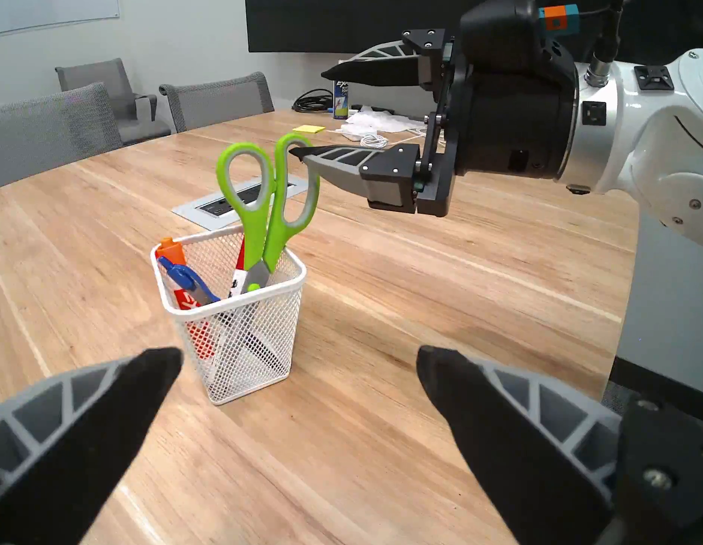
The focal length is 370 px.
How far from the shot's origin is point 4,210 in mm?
551

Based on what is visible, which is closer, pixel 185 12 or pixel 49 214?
pixel 49 214

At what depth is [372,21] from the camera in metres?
1.08

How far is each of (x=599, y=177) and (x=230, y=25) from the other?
6.104ft

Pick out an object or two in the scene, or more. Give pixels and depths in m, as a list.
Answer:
- pen holder (240,344): 0.255 m

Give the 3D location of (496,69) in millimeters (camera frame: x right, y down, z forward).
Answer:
(80, -108, 189)

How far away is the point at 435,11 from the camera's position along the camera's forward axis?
0.97 meters

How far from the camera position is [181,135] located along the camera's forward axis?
3.294 feet

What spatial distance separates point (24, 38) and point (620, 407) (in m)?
3.40

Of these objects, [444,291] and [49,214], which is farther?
[49,214]

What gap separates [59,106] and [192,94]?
406 mm

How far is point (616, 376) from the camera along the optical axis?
1274mm

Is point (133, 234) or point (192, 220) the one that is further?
point (192, 220)

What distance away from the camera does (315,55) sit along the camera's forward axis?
1384 millimetres

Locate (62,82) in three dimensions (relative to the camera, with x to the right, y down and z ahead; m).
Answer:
(-1.738, -1.162, 1.789)

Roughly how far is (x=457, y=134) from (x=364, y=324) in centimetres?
21.1

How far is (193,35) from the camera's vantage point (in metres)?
1.69

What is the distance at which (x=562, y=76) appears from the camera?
7.12 inches
